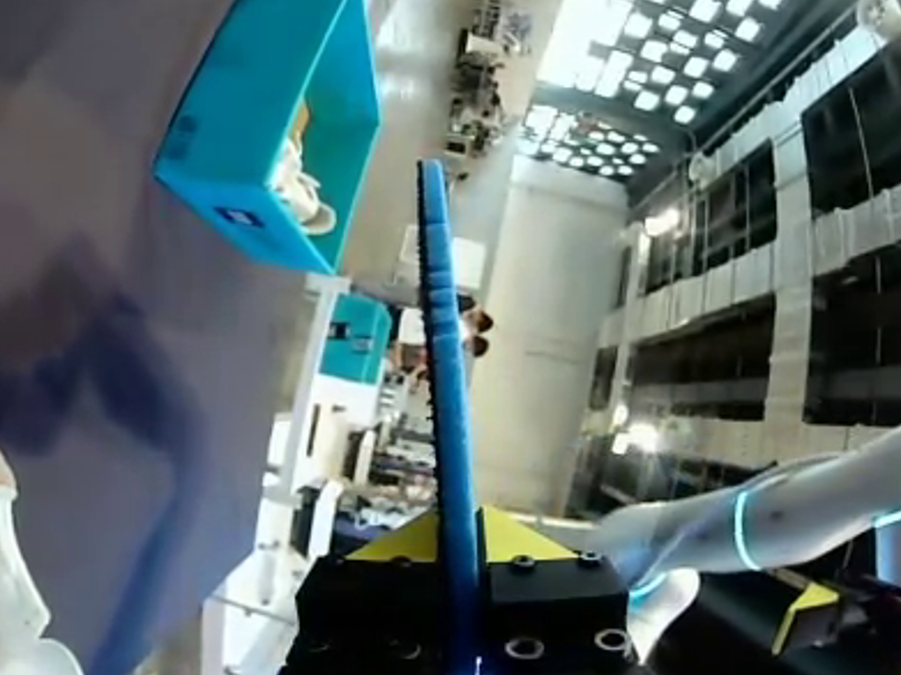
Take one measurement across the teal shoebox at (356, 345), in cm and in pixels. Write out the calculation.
Physical size ≈ 28.4 cm
Edge pixels: (348, 378), (368, 297)
Size in the image = √((368 − 348)² + (378 − 297)²) = 83 px
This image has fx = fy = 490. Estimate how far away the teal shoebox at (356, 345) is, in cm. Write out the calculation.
Distance from the camera = focal length × physical size ÷ size in the image = 490 × 28.4 ÷ 83 = 167.7 cm
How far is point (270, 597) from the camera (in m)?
3.264
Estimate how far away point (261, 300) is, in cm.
81.2
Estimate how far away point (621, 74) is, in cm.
752.0
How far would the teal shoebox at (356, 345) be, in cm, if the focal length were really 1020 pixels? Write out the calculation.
Distance from the camera = focal length × physical size ÷ size in the image = 1020 × 28.4 ÷ 83 = 349.0 cm
